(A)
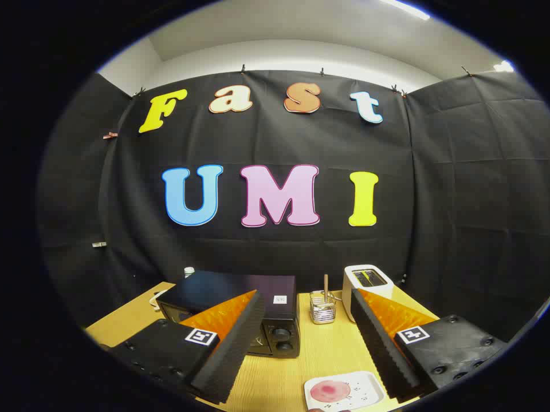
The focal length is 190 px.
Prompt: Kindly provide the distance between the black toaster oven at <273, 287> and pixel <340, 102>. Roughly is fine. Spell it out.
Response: one hundred thirteen centimetres

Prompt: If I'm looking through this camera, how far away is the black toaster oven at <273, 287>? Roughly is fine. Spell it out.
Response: forty-five centimetres

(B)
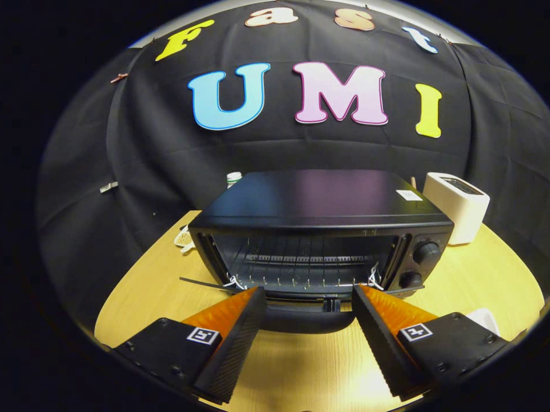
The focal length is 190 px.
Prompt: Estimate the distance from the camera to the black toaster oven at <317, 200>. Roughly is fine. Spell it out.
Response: twenty-four centimetres

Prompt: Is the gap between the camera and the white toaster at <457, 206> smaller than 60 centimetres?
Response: yes

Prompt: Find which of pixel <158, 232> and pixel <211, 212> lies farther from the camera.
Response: pixel <158, 232>

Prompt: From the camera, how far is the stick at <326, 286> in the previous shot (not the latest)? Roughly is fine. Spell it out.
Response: fifty-eight centimetres

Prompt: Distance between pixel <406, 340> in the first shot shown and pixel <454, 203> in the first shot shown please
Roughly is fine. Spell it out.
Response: ninety-nine centimetres

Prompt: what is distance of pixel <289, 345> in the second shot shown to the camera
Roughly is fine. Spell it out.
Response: twenty-one centimetres

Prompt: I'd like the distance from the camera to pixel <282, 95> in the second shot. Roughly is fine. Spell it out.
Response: sixty centimetres

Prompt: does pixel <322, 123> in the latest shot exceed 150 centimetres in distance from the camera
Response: no

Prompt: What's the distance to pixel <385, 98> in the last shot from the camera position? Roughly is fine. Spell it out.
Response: fifty-four centimetres

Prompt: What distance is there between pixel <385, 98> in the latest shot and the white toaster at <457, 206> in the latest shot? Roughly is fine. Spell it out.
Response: fifty-seven centimetres

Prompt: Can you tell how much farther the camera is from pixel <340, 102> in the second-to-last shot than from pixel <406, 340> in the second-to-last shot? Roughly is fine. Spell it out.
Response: eighty-seven centimetres

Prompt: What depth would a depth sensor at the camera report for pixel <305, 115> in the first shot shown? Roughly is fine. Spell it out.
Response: ninety centimetres

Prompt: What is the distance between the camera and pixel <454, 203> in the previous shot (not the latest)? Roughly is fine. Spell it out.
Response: sixty-one centimetres

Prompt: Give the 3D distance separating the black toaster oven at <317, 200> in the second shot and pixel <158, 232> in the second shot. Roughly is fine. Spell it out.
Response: eighty-three centimetres

